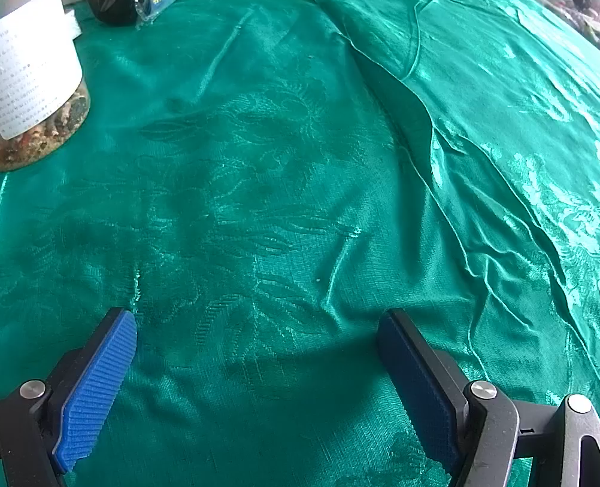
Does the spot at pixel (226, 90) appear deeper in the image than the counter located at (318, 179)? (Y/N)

Y.

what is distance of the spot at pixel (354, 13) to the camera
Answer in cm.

25.1

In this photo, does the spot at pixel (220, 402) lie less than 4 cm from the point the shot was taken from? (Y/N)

N.

